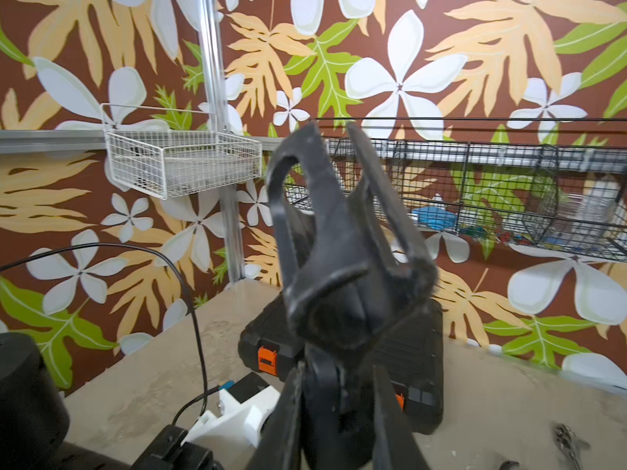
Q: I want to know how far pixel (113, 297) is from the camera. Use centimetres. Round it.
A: About 59 centimetres
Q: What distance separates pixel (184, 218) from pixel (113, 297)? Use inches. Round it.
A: About 9 inches
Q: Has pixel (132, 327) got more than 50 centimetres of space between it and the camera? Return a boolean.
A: True
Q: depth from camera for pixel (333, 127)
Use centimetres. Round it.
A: About 59 centimetres
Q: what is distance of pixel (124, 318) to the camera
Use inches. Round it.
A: About 24 inches
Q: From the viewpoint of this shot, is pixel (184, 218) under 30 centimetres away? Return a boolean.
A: False
